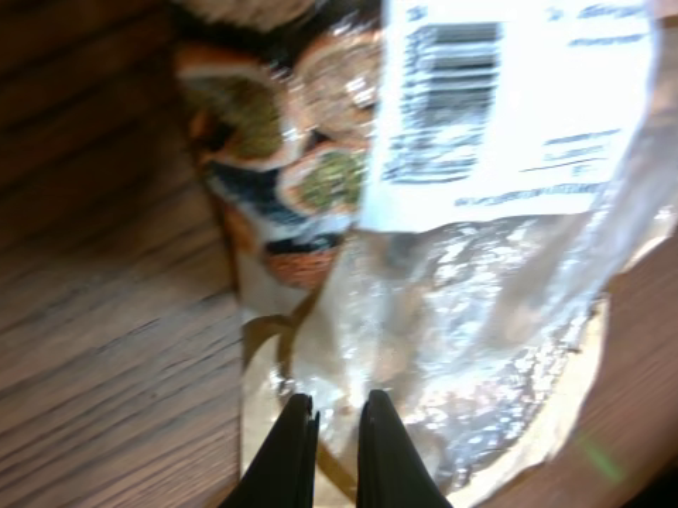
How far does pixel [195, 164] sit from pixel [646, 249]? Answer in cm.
16.8 cm
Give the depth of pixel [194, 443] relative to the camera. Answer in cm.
11.9 cm
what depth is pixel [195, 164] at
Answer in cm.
8.4 cm
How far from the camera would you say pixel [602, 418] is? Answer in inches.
9.7 in
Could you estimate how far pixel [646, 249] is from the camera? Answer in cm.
17.5 cm
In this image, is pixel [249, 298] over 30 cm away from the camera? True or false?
false
